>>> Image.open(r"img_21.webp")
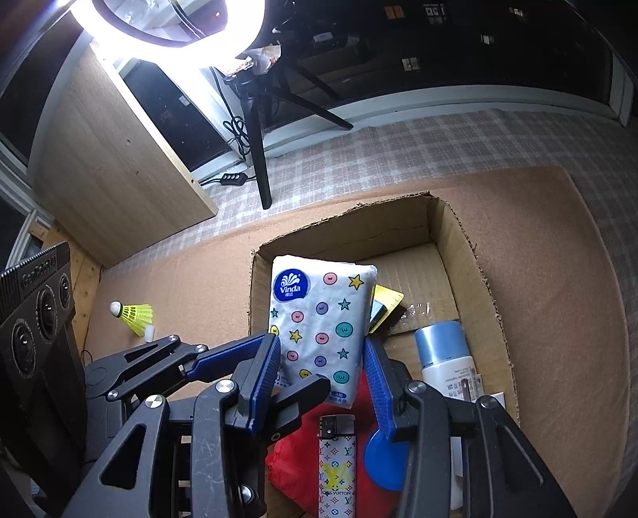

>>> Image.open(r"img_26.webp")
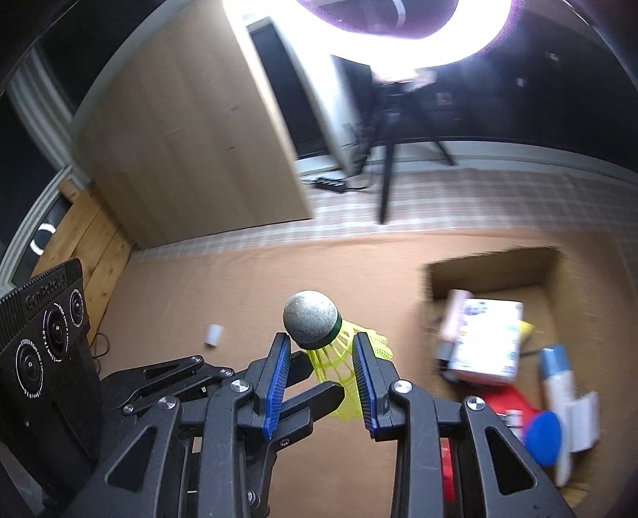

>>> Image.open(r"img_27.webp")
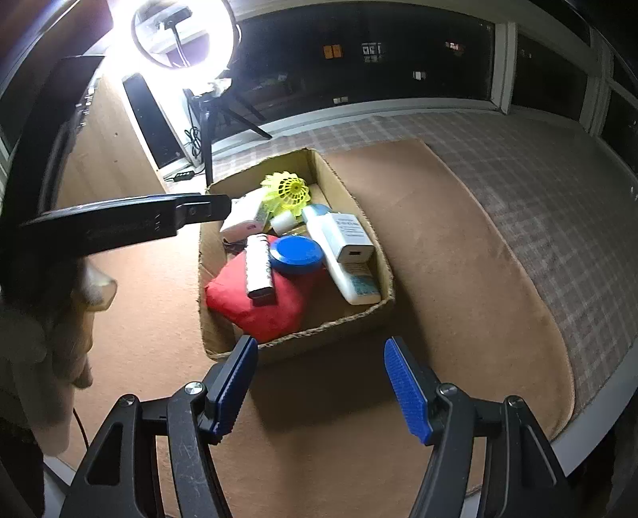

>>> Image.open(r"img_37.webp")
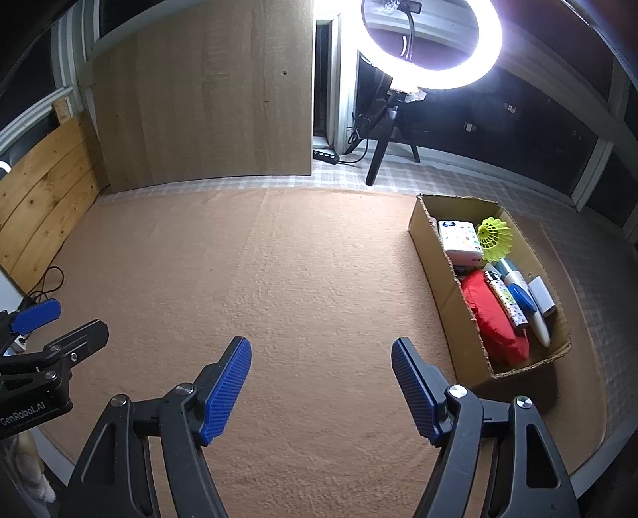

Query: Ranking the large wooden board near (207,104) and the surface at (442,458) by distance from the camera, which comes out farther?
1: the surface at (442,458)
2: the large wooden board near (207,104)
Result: 2
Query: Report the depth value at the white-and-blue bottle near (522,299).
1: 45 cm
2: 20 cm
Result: 2
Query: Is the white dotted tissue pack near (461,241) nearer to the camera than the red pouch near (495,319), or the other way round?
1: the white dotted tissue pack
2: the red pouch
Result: 2
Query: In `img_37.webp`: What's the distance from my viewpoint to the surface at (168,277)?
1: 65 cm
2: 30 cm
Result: 2
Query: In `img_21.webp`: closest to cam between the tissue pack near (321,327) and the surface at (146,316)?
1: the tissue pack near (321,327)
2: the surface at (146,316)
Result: 1
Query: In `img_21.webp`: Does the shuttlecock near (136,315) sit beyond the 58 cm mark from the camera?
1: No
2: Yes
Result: 1
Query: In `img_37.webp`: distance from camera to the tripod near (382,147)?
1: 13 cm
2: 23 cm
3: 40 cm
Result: 3
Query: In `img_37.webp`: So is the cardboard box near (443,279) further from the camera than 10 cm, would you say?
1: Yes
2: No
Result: 1
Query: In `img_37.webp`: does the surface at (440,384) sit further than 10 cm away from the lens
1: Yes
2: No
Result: 2
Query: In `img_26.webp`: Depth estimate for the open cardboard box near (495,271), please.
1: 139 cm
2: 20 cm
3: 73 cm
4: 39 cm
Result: 2
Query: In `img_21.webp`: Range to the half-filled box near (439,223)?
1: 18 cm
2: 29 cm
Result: 1
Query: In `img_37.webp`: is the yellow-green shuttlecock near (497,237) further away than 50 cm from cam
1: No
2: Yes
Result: 1
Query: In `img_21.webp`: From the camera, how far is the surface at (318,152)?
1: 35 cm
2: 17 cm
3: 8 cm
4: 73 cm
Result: 1
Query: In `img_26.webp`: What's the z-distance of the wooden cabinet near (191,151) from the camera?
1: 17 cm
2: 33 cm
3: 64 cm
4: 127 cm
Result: 2
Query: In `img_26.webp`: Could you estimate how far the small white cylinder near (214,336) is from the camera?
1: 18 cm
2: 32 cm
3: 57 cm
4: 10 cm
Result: 2
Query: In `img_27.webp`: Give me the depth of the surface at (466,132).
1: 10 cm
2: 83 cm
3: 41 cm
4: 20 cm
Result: 3
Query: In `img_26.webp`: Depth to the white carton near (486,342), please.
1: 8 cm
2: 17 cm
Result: 2
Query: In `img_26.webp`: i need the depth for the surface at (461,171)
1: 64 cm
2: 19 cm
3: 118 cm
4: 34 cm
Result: 4
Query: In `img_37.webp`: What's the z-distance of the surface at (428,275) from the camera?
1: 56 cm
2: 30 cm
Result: 2
